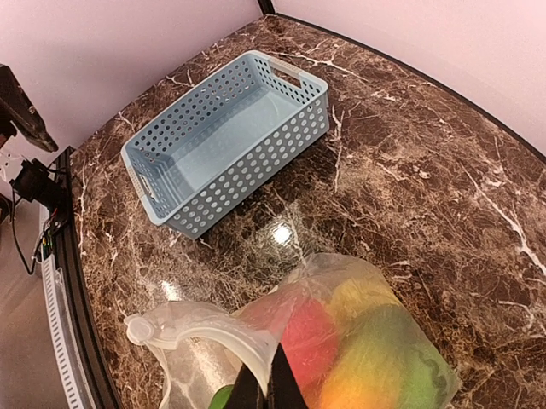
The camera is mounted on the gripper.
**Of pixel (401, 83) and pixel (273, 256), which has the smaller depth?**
pixel (273, 256)

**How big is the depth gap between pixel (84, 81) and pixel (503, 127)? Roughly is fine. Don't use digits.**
eleven inches

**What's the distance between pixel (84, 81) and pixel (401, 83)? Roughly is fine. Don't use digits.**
twenty-nine inches

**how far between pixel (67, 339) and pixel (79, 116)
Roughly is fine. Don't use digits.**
twenty-three inches

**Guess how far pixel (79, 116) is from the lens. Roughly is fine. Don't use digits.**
twenty-seven inches

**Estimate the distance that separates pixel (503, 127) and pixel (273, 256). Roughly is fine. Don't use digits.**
sixteen inches

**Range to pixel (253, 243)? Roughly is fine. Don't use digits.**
fifteen inches

